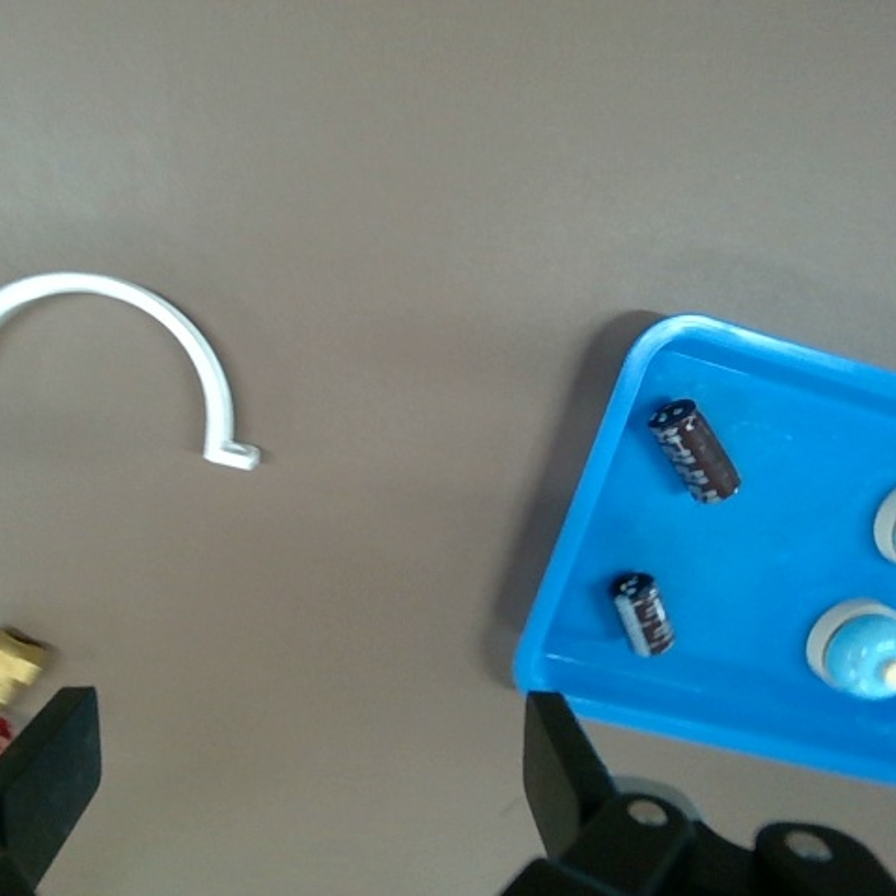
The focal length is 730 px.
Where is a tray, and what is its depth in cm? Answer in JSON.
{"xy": [771, 559], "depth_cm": 48.2}
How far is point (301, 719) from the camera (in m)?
0.494
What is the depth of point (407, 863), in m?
0.531
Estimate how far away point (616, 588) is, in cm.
46.3
